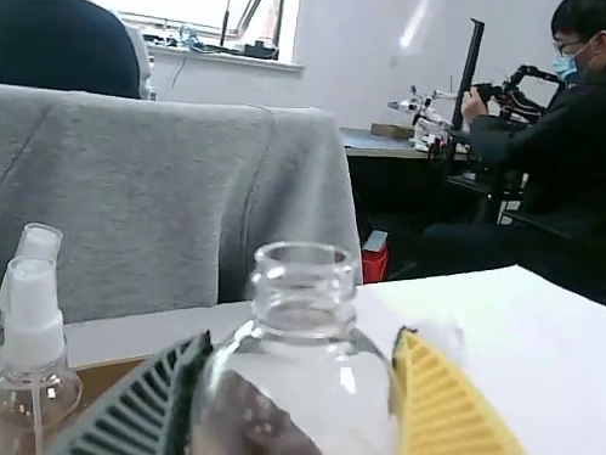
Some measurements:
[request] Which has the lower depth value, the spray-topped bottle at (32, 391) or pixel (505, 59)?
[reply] The spray-topped bottle at (32, 391) is nearer the lens.
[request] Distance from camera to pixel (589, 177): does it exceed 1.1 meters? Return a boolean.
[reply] True
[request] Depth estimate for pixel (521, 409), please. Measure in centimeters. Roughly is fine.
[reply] About 44 centimeters from the camera.
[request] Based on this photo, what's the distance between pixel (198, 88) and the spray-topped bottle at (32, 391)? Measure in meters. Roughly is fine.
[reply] Approximately 2.40 meters.
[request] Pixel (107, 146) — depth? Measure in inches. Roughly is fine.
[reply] 17 inches.
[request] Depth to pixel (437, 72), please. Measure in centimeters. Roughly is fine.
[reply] Its depth is about 295 centimeters.
